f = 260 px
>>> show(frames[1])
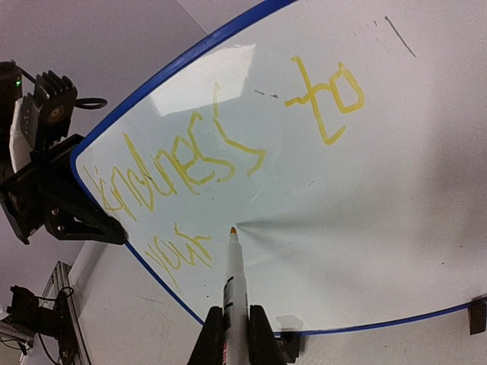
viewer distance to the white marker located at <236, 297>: 100 millimetres
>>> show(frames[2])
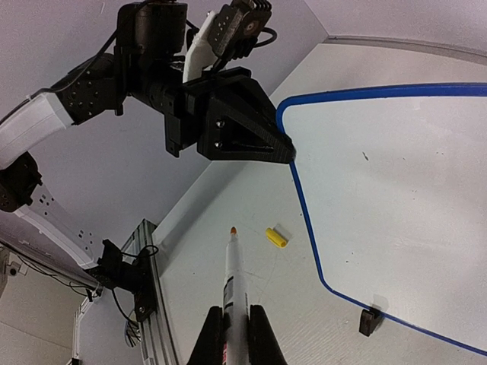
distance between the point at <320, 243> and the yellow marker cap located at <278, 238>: 150 millimetres
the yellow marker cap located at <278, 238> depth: 381 millimetres
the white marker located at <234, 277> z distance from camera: 107 millimetres
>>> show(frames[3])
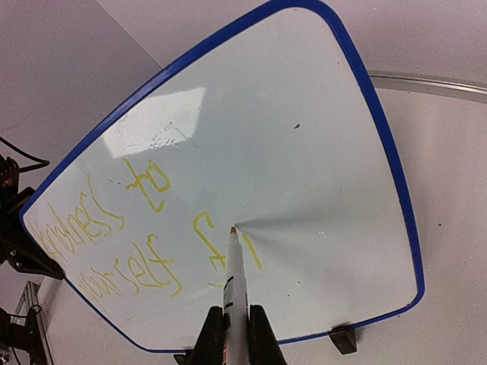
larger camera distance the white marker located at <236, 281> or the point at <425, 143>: The point at <425, 143>
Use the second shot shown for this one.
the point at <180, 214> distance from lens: 647 millimetres
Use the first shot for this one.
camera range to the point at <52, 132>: 157 millimetres
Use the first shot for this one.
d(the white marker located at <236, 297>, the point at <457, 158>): 120 millimetres
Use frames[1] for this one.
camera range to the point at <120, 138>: 144 millimetres
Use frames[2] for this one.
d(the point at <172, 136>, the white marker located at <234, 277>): 145 millimetres
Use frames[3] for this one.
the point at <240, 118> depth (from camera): 118 millimetres
